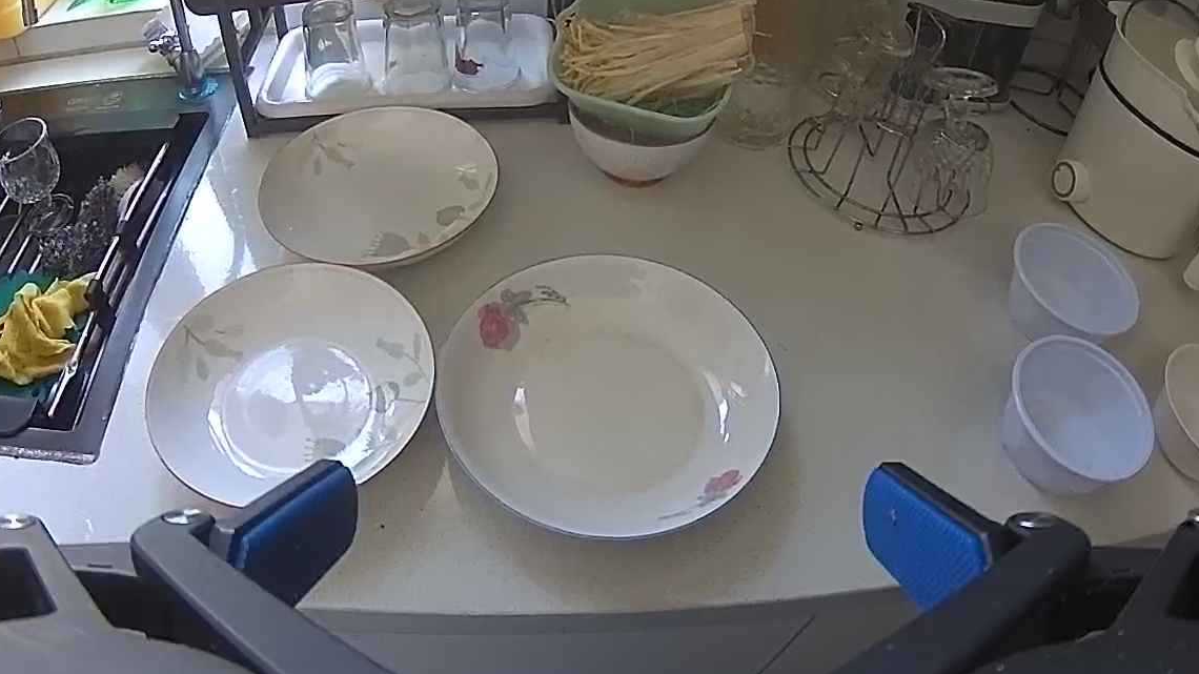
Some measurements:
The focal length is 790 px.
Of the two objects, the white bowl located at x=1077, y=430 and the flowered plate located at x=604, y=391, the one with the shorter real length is the white bowl.
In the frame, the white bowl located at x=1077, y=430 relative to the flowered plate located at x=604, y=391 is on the right.
